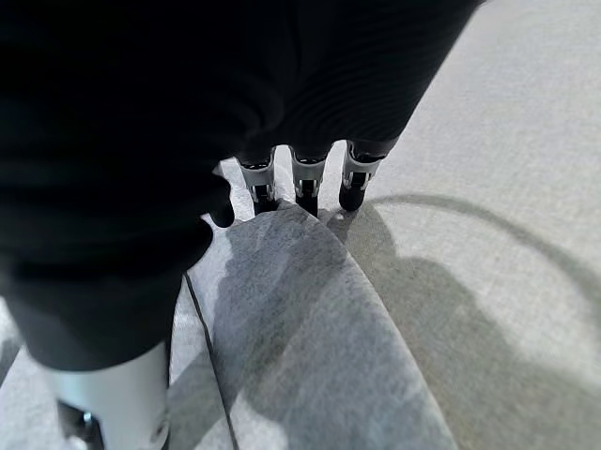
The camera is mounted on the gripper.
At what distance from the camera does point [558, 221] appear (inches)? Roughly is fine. Its depth is about 5in.
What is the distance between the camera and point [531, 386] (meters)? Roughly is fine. Depth: 0.09m.
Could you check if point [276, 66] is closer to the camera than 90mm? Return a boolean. True
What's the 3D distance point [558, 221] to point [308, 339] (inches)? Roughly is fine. Looks like 4in.
